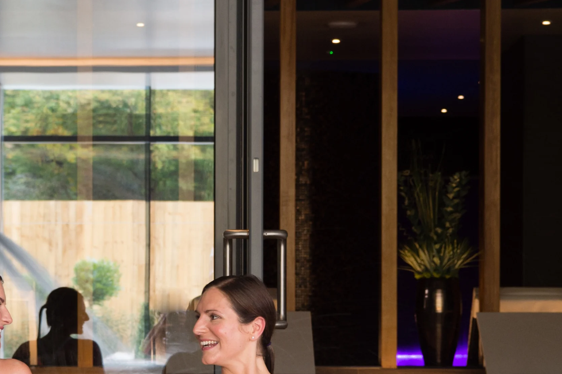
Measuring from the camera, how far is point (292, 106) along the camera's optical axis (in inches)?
322

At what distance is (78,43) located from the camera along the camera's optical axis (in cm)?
491

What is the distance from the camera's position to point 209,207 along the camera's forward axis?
489 cm

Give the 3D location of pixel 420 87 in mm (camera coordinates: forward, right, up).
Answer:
(11592, 1305, 937)

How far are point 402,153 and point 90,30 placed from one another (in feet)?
24.8

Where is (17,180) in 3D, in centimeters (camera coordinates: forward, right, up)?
(487, -110, 3)

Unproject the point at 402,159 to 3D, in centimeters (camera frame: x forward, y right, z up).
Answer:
(1208, 119, 26)

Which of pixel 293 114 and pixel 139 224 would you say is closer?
pixel 139 224

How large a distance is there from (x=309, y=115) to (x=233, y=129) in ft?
18.2

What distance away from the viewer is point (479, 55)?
11.0 m

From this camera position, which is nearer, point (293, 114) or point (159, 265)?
point (159, 265)

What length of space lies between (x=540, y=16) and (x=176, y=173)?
18.9ft

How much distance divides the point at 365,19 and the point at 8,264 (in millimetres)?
5498

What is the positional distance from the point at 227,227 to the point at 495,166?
3.70 m

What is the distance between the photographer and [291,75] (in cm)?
820

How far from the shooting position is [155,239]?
4.90 meters

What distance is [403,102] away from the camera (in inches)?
466

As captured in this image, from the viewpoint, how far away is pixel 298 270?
9.98 m

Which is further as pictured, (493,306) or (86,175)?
(493,306)

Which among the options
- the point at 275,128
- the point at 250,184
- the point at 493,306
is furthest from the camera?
the point at 275,128

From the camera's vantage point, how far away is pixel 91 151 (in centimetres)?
490

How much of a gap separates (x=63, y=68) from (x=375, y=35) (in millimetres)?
5535

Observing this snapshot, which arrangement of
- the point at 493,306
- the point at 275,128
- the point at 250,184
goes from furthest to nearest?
the point at 275,128
the point at 493,306
the point at 250,184
